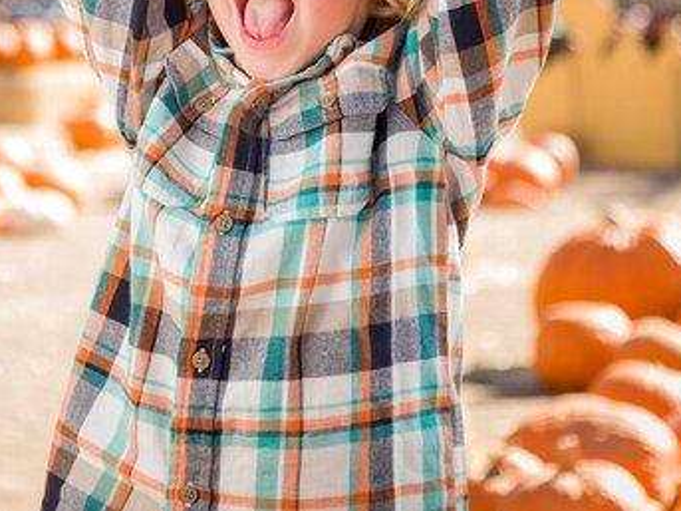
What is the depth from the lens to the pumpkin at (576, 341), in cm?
530.9
